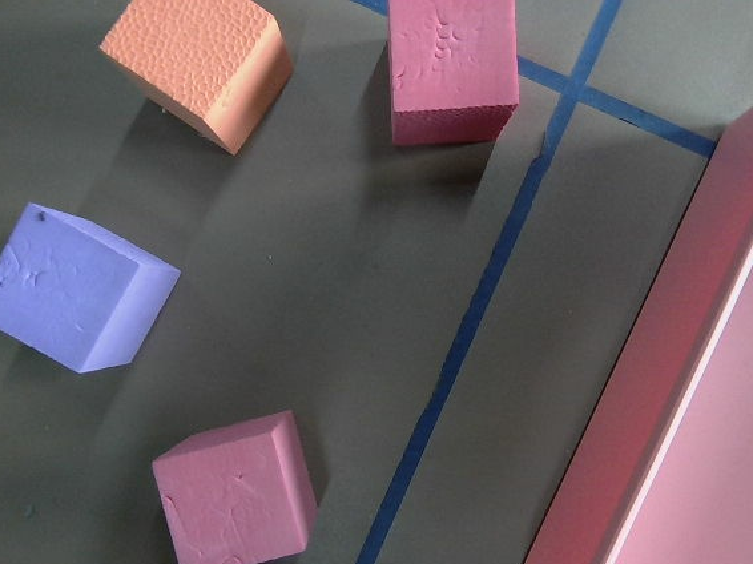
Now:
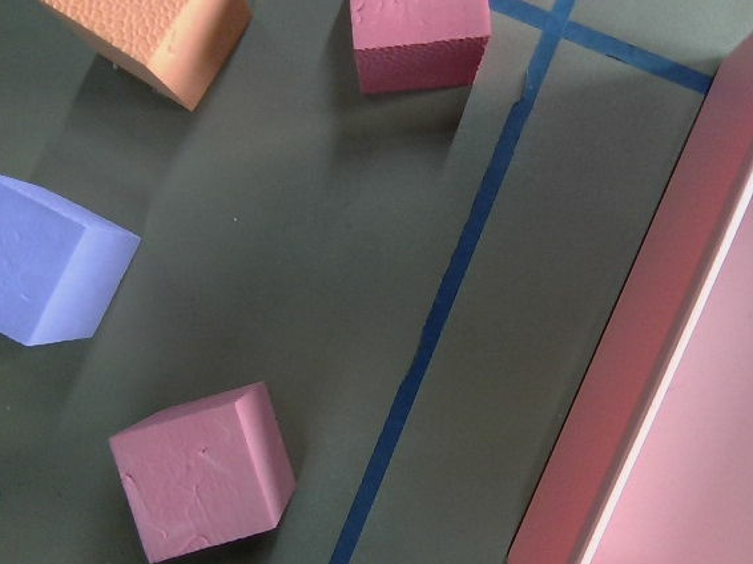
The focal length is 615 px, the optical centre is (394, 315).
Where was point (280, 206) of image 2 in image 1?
[312, 246]
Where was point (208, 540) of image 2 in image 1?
[240, 561]
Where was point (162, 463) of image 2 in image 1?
[201, 487]
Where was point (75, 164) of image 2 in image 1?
[121, 200]
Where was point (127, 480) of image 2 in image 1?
[166, 502]
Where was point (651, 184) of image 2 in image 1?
[657, 238]
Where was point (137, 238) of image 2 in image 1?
[178, 272]
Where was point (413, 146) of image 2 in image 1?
[438, 196]
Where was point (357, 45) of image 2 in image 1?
[397, 108]
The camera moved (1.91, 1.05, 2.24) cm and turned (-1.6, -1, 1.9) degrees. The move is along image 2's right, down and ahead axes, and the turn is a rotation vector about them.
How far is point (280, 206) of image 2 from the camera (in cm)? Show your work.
In image 1: (312, 246)
Lens distortion: small
Without the rotation = (312, 246) rotated by (1.6, 1, -1.9) degrees = (320, 231)
Disparity in x = 320 - 280 = 40 px
Pixels from centre = 320 - 394 = -74 px
Depth = (focal length · move right - pixels from centre · move ahead) / disparity = (615 · 1.91 - (-74) · 2.24) / 40 = (1174.65 - (-165.76)) / 40 = 1340.41 / 40 = 33.5 cm
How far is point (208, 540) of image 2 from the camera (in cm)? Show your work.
In image 1: (240, 561)
Lens distortion: small
Without the rotation = (240, 561) rotated by (1.6, 1, -1.9) degrees = (261, 545)
Disparity in x = 261 - 208 = 53 px
Pixels from centre = 261 - 394 = -133 px
Depth = (focal length · move right - pixels from centre · move ahead) / disparity = (615 · 1.91 - (-133) · 2.24) / 53 = (1174.65 - (-297.92)) / 53 = 1472.57 / 53 = 27.8 cm
